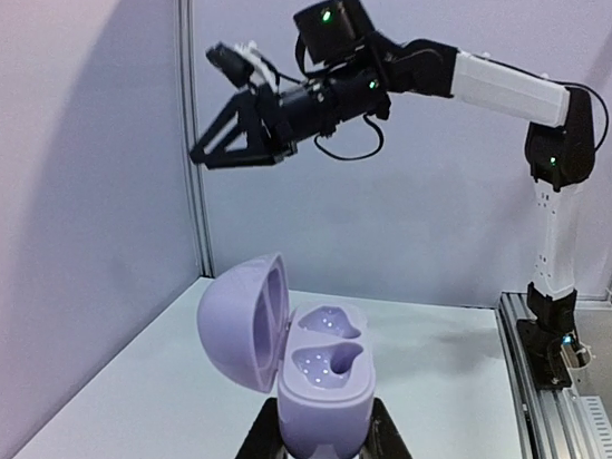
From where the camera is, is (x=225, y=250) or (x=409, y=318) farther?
(x=225, y=250)

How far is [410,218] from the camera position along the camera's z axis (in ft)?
2.58

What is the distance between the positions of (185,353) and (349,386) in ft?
2.15

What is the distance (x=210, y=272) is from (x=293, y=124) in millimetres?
697

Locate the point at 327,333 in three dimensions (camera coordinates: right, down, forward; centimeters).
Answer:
(0.5, 2.4, 8.5)

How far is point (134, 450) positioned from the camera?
1.454ft

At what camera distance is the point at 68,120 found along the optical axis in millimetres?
512

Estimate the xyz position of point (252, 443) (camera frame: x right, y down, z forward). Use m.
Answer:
(-0.012, 0.046, 0.072)

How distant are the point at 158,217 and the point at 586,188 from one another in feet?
3.03

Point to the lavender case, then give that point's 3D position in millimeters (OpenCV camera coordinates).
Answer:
(324, 387), at (4, 32, 73)

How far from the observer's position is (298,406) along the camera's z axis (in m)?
0.07

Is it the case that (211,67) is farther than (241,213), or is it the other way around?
(241,213)

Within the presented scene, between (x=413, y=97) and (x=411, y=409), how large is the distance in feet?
1.85

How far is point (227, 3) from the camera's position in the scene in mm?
722

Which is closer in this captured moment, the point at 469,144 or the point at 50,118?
the point at 50,118

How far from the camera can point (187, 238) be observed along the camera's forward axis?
0.90 metres

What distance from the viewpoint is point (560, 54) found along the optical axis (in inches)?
22.37

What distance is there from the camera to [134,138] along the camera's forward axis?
678 millimetres
